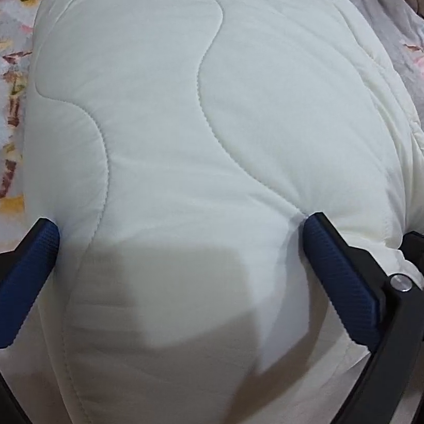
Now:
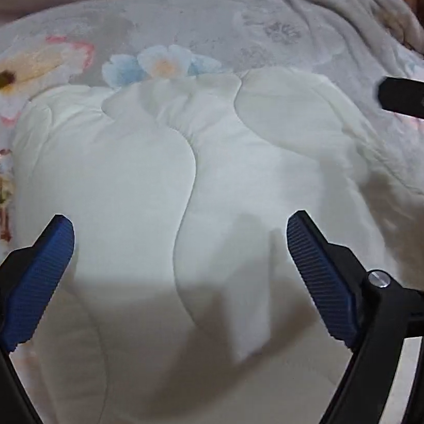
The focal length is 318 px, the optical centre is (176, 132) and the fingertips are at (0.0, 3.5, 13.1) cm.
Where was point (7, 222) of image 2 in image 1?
[17, 110]
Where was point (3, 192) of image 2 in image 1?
[17, 86]
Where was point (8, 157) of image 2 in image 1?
[25, 57]
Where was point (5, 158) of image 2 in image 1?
[23, 59]
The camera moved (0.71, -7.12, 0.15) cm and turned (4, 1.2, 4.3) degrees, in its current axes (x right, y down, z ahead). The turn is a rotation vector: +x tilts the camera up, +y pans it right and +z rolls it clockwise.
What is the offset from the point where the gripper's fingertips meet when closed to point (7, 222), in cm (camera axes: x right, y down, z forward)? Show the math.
Match in image 1: (17, 110)
Lens distortion: too large to triangulate
Depth by eye ≈ 24.7 cm
Right of the camera ≈ -15.0 cm
Down from the camera ≈ 8.0 cm
From the fingertips = (right, down, depth) - fingertips = (-15.0, 8.0, 24.7) - (0.0, 3.5, 13.1) = (-15.0, 4.5, 11.6) cm
Between the fingers? no
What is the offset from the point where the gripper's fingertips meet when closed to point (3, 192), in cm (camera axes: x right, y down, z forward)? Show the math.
Match in image 1: (17, 86)
Lens distortion: too large to triangulate
Depth by eye ≈ 27.0 cm
Right of the camera ≈ -16.6 cm
Down from the camera ≈ 5.8 cm
From the fingertips = (right, down, depth) - fingertips = (-16.6, 5.8, 27.0) - (0.0, 3.5, 13.1) = (-16.6, 2.3, 13.9) cm
Between the fingers? no
